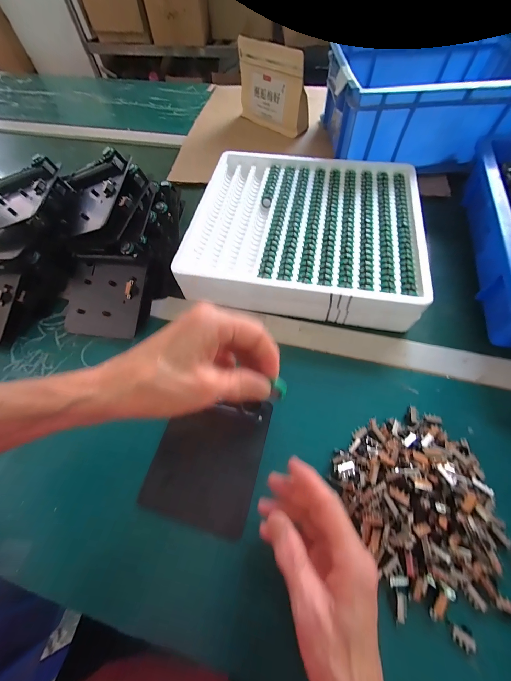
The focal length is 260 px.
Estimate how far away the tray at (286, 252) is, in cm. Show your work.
Opposite edges: (172, 262), (434, 294)
Physical size ≈ 40.7 cm
Size in pixels = sqrt((434 - 172)^2 + (294 - 262)^2) = 264 px
Depth = focal length * physical size / size in pixels = 260 * 40.7 / 264 = 40.1 cm
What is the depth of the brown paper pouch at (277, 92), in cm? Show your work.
Opposite edges: (239, 35), (301, 134)
Physical size ≈ 24.8 cm
Size in pixels = sqrt((301 - 239)^2 + (134 - 35)^2) = 117 px
Depth = focal length * physical size / size in pixels = 260 * 24.8 / 117 = 55.1 cm
